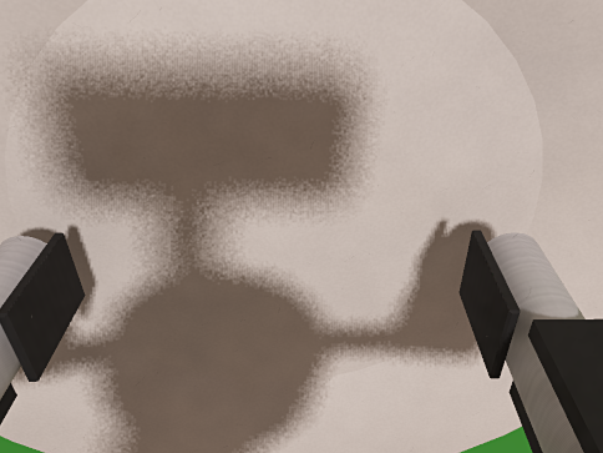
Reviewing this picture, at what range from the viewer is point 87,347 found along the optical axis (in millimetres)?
146

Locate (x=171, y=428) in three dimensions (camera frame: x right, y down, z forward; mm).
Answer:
(-42, 65, 165)

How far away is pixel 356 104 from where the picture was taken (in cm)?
10.5

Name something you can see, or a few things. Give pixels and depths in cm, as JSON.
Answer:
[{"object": "plate", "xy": [304, 155], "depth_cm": 11.2}]

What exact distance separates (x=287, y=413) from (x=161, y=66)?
0.120 m

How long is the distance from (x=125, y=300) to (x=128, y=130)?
53mm

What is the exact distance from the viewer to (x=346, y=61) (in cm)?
9.9

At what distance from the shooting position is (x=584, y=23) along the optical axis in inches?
3.61

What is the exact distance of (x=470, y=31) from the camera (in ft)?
0.316

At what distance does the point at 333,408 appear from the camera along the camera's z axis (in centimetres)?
16.8

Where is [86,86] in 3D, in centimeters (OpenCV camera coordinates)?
(-4.4, -2.9, 10.0)

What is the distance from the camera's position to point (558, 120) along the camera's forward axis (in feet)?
0.355

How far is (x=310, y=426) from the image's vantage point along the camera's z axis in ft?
0.559

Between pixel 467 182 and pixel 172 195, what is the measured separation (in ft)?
0.234
